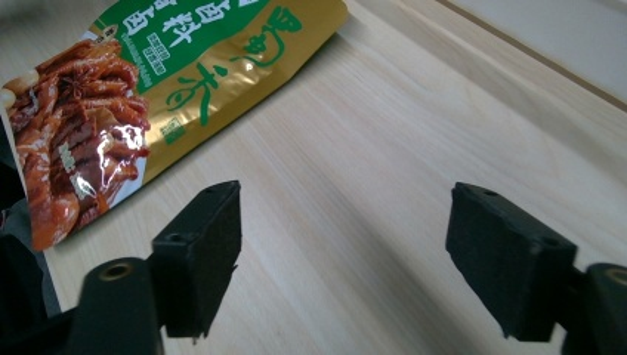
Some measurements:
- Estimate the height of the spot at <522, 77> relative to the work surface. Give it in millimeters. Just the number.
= 0
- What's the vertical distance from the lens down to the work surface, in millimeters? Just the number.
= 153
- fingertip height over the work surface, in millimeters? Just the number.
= 47
